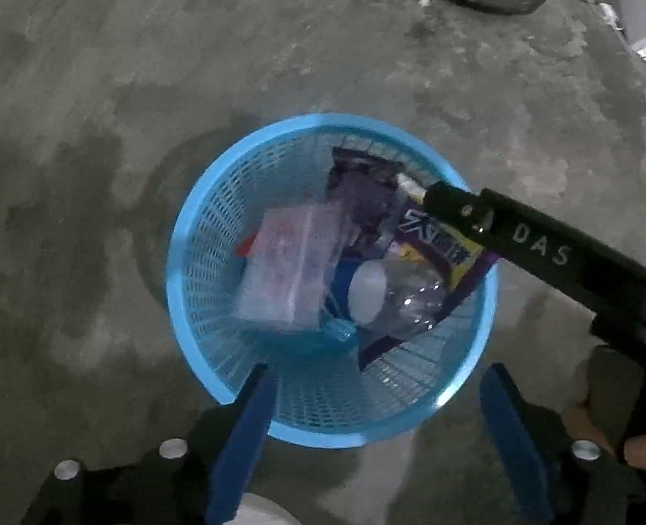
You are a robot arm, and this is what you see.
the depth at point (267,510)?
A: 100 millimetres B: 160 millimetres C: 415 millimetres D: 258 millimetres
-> C
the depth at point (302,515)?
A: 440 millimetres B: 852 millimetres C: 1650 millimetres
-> A
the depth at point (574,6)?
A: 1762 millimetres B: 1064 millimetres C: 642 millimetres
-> C
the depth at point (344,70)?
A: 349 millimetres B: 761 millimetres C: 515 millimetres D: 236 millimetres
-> C
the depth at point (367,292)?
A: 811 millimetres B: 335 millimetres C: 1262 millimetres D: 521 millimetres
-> B
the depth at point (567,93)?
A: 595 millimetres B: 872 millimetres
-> A
